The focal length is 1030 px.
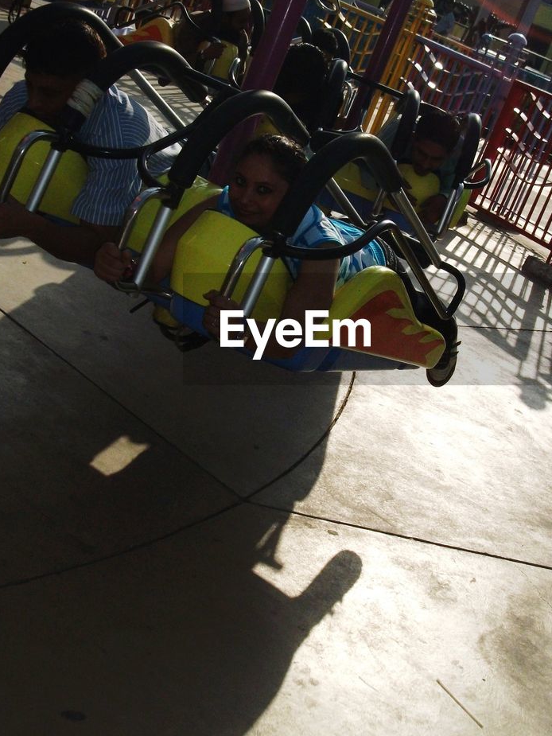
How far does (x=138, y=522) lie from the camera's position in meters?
3.09

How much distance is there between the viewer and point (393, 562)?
135 inches

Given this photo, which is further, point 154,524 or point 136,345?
point 136,345

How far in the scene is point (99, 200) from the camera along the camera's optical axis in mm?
3256

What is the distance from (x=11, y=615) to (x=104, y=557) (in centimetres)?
41

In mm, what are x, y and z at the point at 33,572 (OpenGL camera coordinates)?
(-615, -518, -2662)

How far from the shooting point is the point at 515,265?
8.94 meters

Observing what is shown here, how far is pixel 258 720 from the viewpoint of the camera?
247 cm

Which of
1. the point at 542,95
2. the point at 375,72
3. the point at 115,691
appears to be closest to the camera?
the point at 115,691

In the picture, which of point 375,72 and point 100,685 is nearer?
point 100,685

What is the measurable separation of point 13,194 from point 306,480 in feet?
4.68

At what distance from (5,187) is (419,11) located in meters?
8.70

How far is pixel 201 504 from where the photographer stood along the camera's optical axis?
3318 mm

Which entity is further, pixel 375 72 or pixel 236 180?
pixel 375 72

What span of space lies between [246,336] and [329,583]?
2.66 ft

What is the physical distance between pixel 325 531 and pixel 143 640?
3.33 feet

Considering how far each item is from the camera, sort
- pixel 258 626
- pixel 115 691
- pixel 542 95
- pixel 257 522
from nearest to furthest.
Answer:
pixel 115 691
pixel 258 626
pixel 257 522
pixel 542 95

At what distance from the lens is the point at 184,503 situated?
3283 mm

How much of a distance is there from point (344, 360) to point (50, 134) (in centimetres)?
114

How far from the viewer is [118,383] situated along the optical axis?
12.6 ft

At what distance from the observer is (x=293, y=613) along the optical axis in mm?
2958

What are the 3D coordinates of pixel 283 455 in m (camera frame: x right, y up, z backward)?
(0.03, -0.32, -3.86)

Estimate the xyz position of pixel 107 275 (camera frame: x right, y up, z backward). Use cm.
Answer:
(-49, 27, -299)
